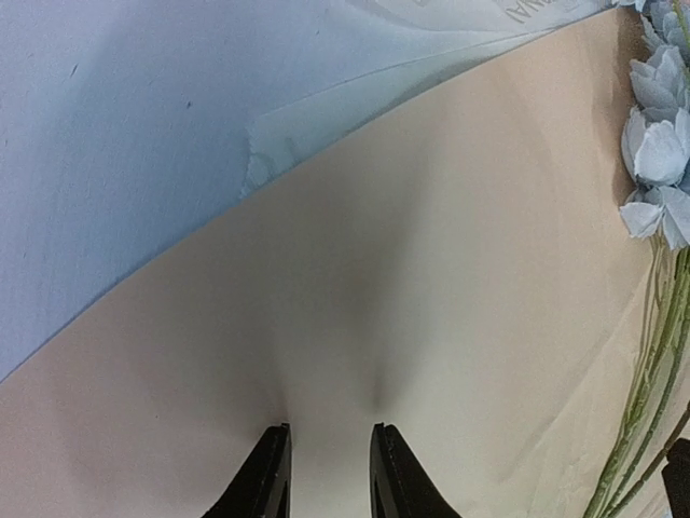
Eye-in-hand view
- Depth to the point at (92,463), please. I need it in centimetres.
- The point at (92,463) sits about 7.5 cm away.
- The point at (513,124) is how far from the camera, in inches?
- Roughly 4.5 in.
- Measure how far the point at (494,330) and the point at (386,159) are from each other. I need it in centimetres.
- They're about 6.7 cm apart.
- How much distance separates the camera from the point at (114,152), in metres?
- 0.076 m from the camera.
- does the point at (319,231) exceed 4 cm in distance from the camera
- Yes
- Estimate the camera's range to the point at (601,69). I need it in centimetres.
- 13.5 cm from the camera.
